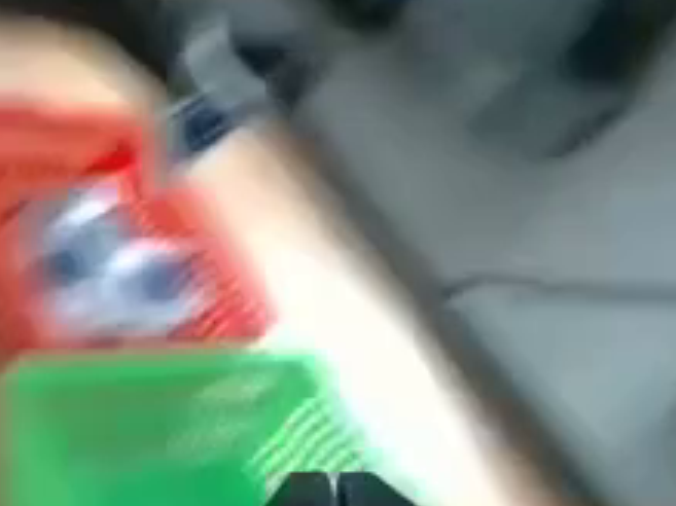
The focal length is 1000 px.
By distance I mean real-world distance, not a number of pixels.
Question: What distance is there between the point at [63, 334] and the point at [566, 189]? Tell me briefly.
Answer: About 3.483 meters apart.

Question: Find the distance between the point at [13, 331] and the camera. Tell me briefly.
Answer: Close to 0.382 meters.

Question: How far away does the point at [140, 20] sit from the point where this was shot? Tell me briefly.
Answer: Roughly 0.348 meters from the viewpoint.

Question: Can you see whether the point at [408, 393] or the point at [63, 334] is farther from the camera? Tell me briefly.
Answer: the point at [408, 393]

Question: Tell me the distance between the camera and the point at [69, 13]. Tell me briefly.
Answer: The point at [69, 13] sits about 0.351 meters away.

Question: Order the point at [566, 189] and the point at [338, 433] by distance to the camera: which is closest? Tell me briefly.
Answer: The point at [338, 433] is closest.

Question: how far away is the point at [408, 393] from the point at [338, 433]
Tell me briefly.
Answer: Looks like 0.147 meters.

